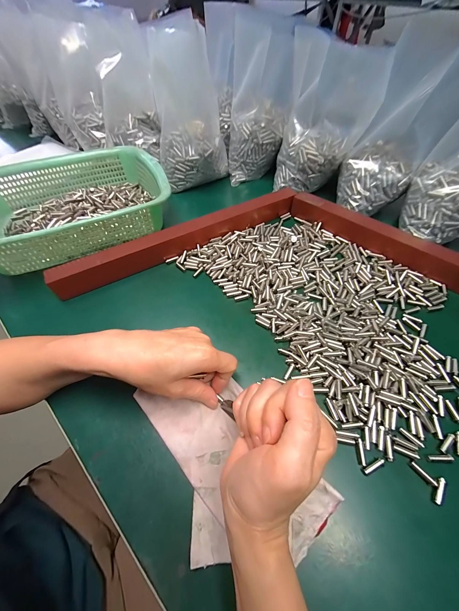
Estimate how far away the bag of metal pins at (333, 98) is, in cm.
38.5
